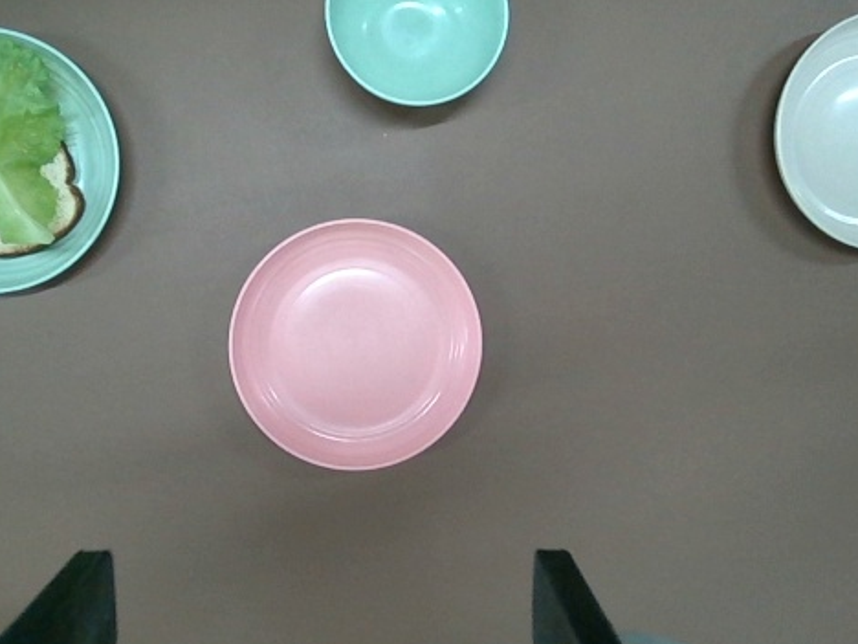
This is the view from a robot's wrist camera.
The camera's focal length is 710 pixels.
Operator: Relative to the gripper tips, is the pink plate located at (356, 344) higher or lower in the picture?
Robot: higher
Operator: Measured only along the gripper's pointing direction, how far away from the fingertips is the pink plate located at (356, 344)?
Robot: 16.1 inches
